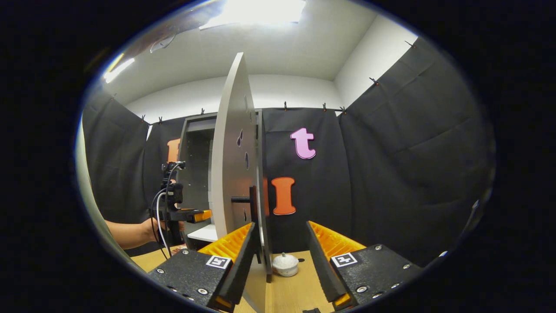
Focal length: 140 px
**Question:** Find how much deeper pixel 285,244 is than the small white lidded pot at 285,264 in this image.
Options: 0.13 m | 0.24 m
**Answer:** 0.24 m

